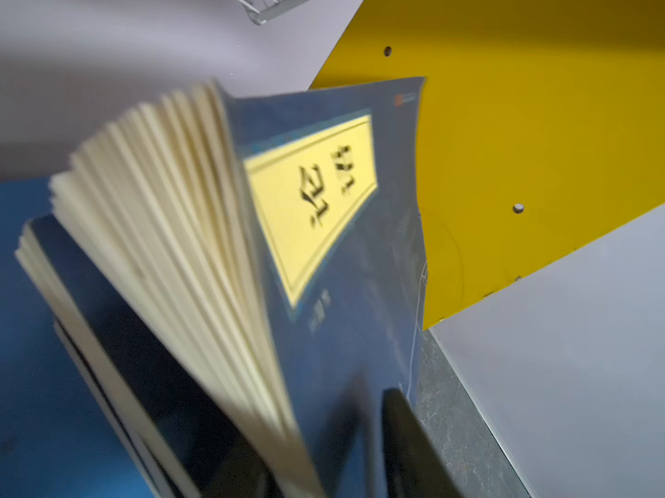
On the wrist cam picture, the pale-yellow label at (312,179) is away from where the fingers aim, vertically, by 59 mm up.
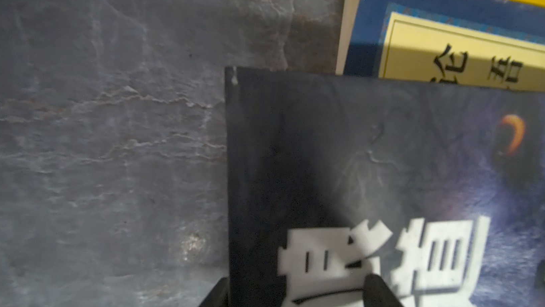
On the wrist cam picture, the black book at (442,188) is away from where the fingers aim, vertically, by 40 mm up.
